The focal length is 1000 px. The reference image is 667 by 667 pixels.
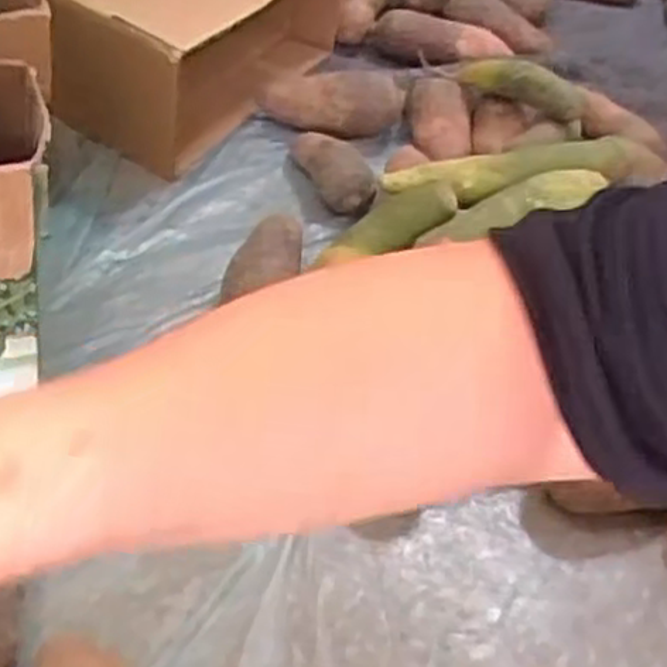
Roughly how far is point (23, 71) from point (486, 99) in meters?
0.625

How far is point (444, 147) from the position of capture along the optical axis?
1.188m

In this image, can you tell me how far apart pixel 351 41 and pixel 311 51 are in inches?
2.19

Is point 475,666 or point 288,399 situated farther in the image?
point 475,666

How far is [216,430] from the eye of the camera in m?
0.255

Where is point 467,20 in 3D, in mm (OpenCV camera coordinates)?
(179, -421, 1331)

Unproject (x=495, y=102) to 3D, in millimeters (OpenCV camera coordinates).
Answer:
(193, -279, 1205)

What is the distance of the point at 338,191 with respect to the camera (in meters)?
1.051

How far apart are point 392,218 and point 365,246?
0.124 feet

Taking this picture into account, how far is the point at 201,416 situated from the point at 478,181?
0.778 metres

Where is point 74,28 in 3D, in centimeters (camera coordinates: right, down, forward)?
(-27.9, -32.8, 102.6)

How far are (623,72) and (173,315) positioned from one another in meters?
0.748

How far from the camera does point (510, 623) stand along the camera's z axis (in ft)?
2.661

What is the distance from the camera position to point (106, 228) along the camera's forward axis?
1.044 m

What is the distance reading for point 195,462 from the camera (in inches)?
9.86

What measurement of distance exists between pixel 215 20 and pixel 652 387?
3.280 feet

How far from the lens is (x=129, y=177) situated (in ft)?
3.644

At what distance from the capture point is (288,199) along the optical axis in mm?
1114

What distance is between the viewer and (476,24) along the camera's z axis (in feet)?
4.318
